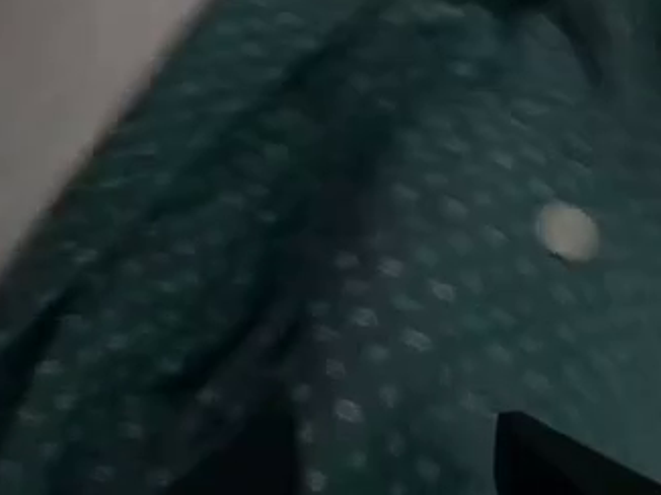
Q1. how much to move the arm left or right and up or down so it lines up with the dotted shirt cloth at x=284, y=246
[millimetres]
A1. 26 mm left, then 21 mm up.

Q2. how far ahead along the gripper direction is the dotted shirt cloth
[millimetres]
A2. 58 mm.

